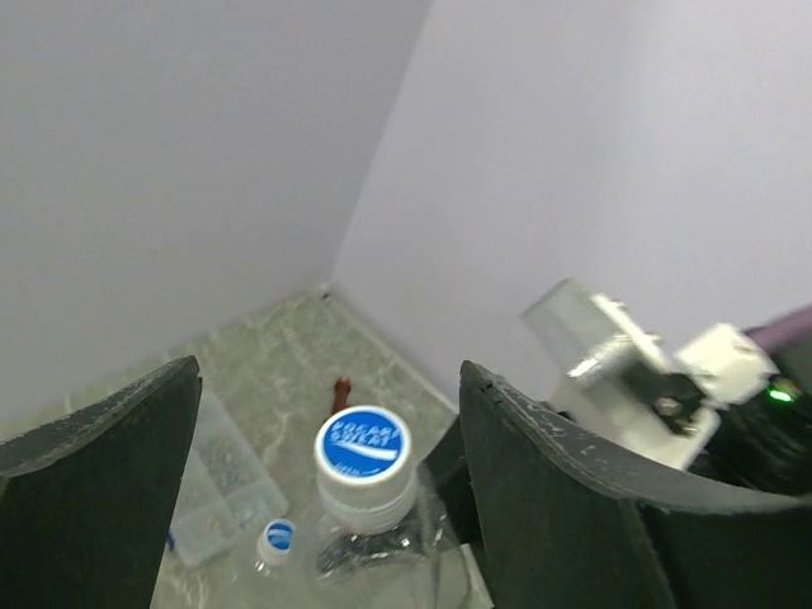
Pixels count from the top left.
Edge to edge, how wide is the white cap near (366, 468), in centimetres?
3.0 cm
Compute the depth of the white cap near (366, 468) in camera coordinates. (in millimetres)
160 mm
